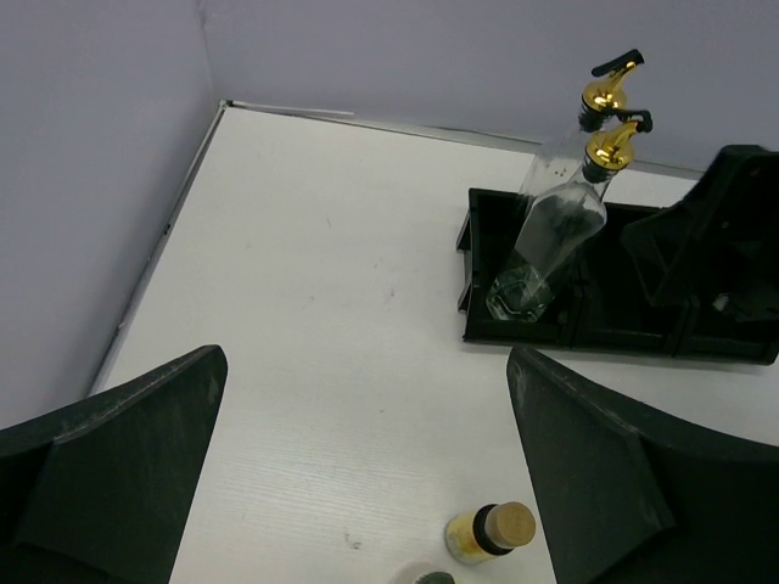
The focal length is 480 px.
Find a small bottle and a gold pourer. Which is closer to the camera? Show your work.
Small bottle: at (485, 534), depth ≈ 33.7 cm
Gold pourer: at (601, 96), depth ≈ 37.9 cm
Depths: 33.7 < 37.9
Closer to the camera: small bottle
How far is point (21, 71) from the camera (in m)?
0.384
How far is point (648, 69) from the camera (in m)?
0.636
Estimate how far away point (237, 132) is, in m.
0.702
